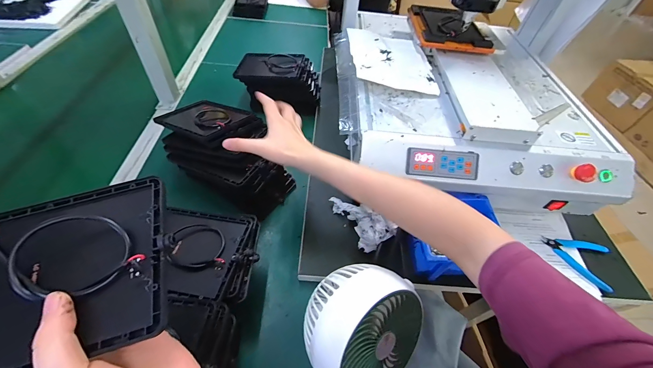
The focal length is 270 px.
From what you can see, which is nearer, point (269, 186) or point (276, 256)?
point (276, 256)

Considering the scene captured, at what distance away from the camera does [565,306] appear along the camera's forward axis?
0.22m

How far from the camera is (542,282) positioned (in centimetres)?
24.3

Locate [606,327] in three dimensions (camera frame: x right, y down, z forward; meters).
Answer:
(0.207, 0.106, 0.203)

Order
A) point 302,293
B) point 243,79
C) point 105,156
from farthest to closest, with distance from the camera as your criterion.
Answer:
point 105,156, point 243,79, point 302,293

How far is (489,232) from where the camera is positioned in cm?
29.2

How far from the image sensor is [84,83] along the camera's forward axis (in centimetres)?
91.3

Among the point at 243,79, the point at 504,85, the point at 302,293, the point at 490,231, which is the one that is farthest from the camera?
the point at 243,79

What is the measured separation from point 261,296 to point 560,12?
0.94 meters

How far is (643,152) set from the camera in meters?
1.90

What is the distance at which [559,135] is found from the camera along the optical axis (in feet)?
1.61

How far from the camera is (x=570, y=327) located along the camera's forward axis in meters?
0.22

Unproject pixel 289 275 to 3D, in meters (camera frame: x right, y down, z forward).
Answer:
(-0.062, 0.153, 0.463)

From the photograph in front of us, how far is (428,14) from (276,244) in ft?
2.07

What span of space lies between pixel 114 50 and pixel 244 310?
1116mm

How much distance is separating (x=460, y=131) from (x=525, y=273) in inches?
10.99

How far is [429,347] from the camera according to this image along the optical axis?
507mm

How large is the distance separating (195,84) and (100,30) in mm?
548

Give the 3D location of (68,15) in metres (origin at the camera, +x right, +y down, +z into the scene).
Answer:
(-0.930, -0.607, 0.992)

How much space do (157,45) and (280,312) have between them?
62.6 centimetres

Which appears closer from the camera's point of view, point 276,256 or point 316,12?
point 276,256

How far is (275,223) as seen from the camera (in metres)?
0.53

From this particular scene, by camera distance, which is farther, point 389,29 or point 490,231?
point 389,29
